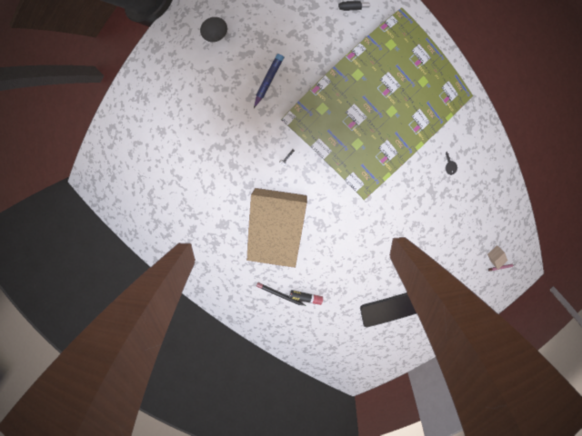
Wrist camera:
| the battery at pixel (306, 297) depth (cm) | 47 |
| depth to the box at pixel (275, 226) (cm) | 39 |
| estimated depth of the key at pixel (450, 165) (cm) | 36 |
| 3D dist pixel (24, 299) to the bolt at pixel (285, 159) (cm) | 48 |
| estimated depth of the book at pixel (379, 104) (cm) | 30 |
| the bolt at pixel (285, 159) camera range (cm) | 37 |
